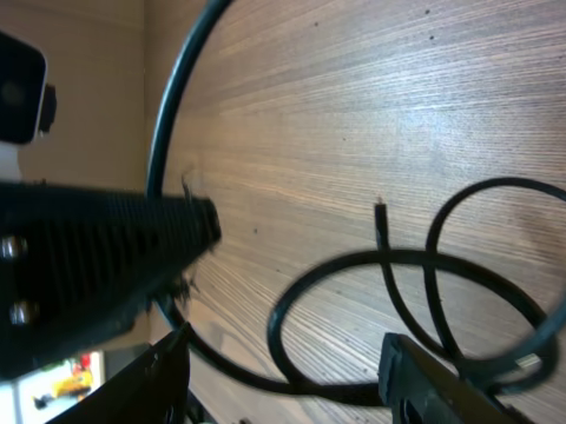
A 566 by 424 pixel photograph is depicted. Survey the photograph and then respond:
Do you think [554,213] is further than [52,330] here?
Yes

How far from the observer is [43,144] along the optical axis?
69.7cm

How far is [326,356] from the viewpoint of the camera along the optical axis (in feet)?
1.38

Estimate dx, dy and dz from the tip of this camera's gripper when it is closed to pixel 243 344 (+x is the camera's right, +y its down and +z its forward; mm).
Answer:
(-59, 158, 463)

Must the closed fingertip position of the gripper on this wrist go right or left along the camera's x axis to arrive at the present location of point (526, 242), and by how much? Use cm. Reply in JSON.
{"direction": "right", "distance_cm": 16.3}

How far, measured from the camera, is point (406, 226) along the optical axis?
12.84 inches

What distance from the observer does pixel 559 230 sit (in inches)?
9.34

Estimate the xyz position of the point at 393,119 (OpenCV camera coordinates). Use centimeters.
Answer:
(9.6, -8.0, 32.8)

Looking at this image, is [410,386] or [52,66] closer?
[410,386]

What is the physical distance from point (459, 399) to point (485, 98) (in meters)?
0.26

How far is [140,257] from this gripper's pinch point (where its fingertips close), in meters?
0.06

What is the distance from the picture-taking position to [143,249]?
0.12m

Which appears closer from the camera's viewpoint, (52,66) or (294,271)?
(294,271)

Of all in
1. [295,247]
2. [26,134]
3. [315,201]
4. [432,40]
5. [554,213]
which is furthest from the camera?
[295,247]

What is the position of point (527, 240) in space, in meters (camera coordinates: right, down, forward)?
(0.165, 0.019, 0.252)

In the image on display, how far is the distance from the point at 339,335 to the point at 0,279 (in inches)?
13.23

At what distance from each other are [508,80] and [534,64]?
0.057ft

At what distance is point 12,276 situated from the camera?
119 millimetres

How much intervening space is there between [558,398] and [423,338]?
0.10 m

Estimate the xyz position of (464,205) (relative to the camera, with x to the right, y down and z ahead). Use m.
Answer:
(0.137, -0.005, 0.285)

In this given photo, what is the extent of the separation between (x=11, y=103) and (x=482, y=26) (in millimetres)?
286

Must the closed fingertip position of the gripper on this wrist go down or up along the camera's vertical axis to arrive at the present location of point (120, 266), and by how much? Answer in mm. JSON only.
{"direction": "up", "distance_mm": 18}

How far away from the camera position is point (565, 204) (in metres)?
0.23

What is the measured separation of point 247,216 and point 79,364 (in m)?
1.85

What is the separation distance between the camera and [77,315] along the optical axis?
119mm

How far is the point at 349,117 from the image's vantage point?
1.198 feet

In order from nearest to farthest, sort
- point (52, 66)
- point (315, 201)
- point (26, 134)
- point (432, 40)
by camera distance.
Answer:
point (26, 134) → point (432, 40) → point (315, 201) → point (52, 66)
